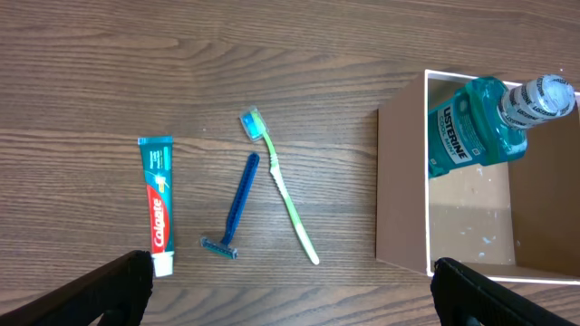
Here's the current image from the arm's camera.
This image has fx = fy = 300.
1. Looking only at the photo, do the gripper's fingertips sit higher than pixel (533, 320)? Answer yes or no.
Yes.
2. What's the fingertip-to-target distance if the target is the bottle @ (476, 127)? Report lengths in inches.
9.0 in in a straight line.
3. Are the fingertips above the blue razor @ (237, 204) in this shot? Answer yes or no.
No.
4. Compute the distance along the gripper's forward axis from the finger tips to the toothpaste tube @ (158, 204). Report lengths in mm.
It's 177 mm.
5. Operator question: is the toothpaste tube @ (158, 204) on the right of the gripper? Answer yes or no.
No
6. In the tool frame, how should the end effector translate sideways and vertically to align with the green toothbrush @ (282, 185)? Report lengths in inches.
Go 0.4 in left and 3.7 in down.
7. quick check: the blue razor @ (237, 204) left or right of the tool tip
Confirmed: left.
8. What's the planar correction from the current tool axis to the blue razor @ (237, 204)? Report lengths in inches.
It's 2.3 in left and 4.2 in down in the gripper's frame.
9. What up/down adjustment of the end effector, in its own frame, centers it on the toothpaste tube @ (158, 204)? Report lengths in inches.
You'd move 3.7 in down.
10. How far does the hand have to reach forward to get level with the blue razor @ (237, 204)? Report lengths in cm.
19.7 cm ahead.
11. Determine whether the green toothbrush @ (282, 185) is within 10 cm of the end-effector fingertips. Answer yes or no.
No
